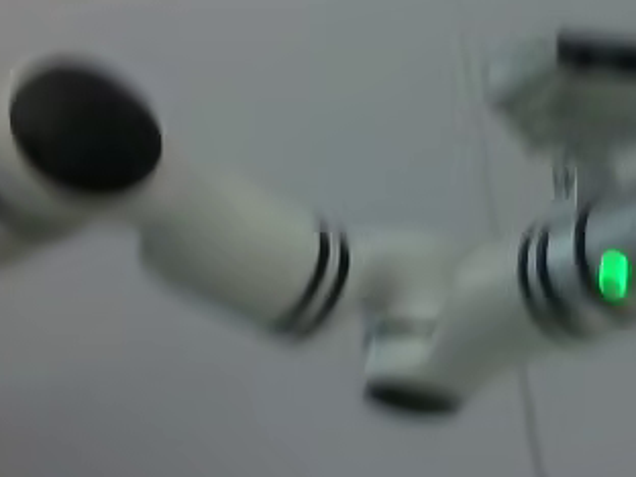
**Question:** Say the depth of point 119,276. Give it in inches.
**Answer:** 33.8 in

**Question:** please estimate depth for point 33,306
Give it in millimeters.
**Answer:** 861 mm

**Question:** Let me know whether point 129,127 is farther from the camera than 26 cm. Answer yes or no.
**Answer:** Yes

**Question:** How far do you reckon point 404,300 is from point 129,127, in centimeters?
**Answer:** 15.9 cm

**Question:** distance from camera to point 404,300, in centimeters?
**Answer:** 58.4 cm

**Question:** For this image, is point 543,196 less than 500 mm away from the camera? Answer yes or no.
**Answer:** No

